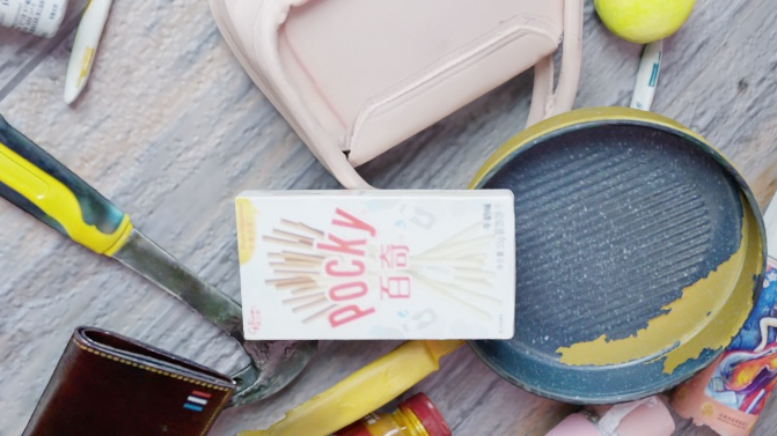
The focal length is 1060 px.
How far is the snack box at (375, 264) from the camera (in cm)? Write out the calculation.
Opposite edges: (238, 264), (514, 264)
Actual size ≈ 15.8 cm
Size in pixels = 514 − 238 = 276 px
Depth = focal length × actual size ÷ size in pixels = 1060 × 15.8 ÷ 276 = 60.7 cm
